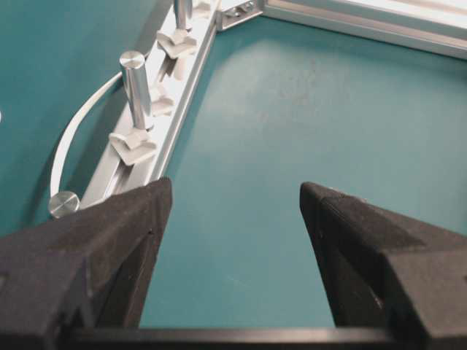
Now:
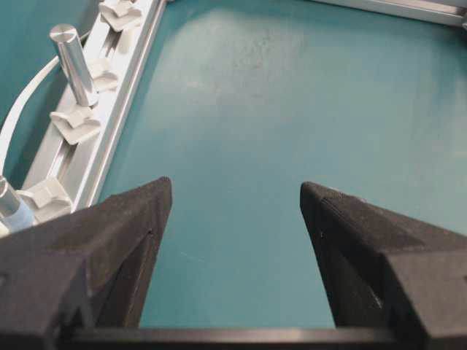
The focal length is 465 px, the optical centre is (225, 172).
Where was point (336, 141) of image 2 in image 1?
[380, 173]
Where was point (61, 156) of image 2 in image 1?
[117, 176]
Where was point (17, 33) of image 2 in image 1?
[73, 56]
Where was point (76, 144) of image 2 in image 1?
[133, 165]
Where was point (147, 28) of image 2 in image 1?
[200, 57]
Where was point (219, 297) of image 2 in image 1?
[264, 322]
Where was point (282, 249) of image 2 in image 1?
hidden
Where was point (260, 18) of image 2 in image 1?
[305, 51]
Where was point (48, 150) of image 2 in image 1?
[106, 169]
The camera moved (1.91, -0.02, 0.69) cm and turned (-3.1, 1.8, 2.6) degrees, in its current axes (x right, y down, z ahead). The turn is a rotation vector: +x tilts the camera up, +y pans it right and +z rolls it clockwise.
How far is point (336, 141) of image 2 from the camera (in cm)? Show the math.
In image 1: (380, 173)
Lens distortion: small
Without the rotation = (380, 173) rotated by (3.1, -1.8, -2.6) degrees = (364, 141)
Shift in x = 364 - 336 = 28 px
Pixels from centre = 364 - 225 = 139 px
Depth = (focal length · move right - pixels from centre · move ahead) / shift = (465 · 1.91 - 139 · 0.69) / 28 = (888.15 - 95.91) / 28 = 792.24 / 28 = 28.3 cm
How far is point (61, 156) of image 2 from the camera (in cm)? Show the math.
In image 1: (117, 176)
Lens distortion: small
Without the rotation = (117, 176) rotated by (3.1, -1.8, -2.6) degrees = (101, 156)
Shift in x = 101 - 61 = 40 px
Pixels from centre = 101 - 225 = -124 px
Depth = (focal length · move right - pixels from centre · move ahead) / shift = (465 · 1.91 - (-124) · 0.69) / 40 = (888.15 - (-85.56)) / 40 = 973.71 / 40 = 24.3 cm
